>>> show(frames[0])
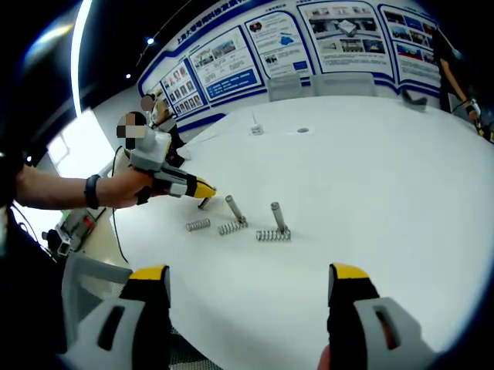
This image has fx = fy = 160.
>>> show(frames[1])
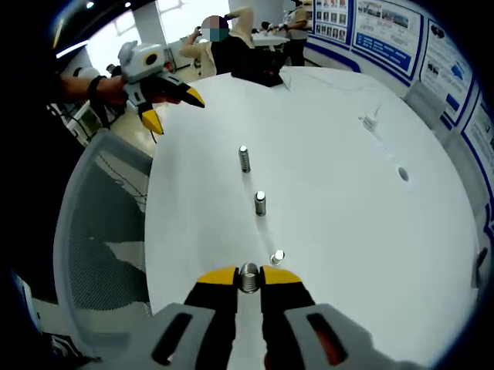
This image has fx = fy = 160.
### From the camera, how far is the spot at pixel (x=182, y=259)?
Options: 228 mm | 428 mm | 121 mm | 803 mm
228 mm

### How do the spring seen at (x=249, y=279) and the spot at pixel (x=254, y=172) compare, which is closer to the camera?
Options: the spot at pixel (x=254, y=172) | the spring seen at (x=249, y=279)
the spring seen at (x=249, y=279)

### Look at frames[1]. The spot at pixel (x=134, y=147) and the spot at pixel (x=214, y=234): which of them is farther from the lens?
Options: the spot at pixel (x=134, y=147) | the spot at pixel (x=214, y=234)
the spot at pixel (x=134, y=147)

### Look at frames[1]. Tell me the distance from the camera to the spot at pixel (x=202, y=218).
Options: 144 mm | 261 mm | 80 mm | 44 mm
261 mm

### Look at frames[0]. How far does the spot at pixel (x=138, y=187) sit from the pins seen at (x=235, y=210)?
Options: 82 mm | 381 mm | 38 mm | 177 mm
177 mm

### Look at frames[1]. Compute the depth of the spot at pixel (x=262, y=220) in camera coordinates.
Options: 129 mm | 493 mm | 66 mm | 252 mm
252 mm

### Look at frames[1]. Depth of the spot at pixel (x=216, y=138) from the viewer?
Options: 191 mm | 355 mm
355 mm

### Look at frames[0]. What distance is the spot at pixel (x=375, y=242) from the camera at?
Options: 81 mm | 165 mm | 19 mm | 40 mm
165 mm

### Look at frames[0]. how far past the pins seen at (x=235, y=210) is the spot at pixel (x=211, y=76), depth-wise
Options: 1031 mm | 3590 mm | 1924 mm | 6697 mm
1924 mm

